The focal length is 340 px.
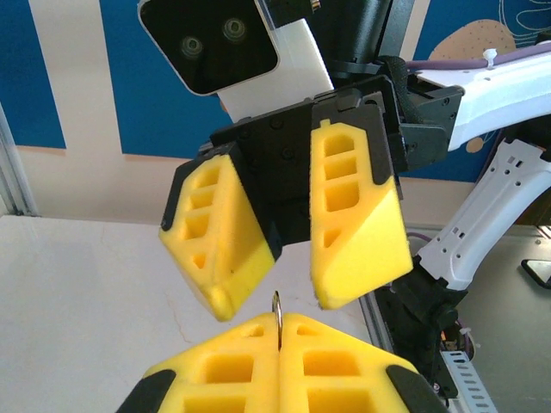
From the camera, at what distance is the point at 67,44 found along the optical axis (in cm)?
57.6

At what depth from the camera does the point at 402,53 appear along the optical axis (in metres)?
0.599

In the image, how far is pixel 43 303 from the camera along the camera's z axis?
52.6 cm

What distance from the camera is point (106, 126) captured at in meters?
0.659

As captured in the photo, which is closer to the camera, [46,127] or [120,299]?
[120,299]

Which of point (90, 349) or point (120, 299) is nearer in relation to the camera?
point (90, 349)

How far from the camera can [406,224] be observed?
801 mm

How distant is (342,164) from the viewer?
0.110 meters

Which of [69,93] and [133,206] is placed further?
[133,206]

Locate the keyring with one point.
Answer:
(277, 308)

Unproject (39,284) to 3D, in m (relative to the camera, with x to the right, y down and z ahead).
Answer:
(-0.392, 0.130, 0.554)

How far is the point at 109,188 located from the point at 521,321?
2.784ft

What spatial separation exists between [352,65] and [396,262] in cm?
14.0

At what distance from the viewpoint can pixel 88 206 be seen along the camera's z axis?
75.9cm

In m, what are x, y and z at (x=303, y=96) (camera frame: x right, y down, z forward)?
(0.013, -0.050, 0.155)

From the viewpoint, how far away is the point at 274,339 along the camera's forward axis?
0.248 feet

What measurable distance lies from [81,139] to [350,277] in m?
0.726

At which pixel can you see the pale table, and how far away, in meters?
[78, 285], 0.561 meters

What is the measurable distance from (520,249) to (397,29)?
0.776 meters
